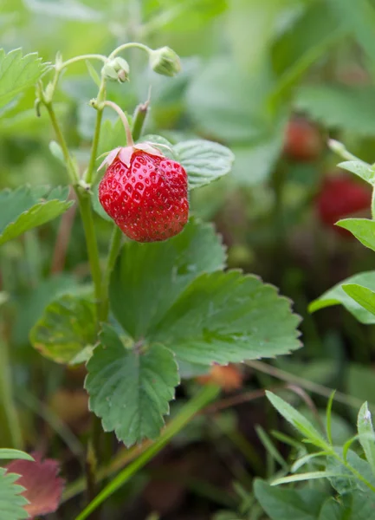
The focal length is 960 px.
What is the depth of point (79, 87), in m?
0.354
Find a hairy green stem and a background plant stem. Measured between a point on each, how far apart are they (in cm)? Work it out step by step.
Hairy green stem: at (117, 230), depth ≈ 23.7 cm
Background plant stem: at (153, 448), depth ≈ 24.2 cm
Gap in the image plane ≈ 5.5 cm
Depth gap = 24.2 - 23.7 = 0.5 cm
Straight-line distance = √(gap in the image plane² + depth gap²) = √(5.5² + 0.5²) = 5.5 cm
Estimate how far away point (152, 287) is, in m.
0.255
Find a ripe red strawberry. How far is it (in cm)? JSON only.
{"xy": [145, 193], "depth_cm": 21.9}
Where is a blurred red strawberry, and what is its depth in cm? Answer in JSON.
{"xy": [341, 201], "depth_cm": 40.3}
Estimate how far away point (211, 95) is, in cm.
41.3
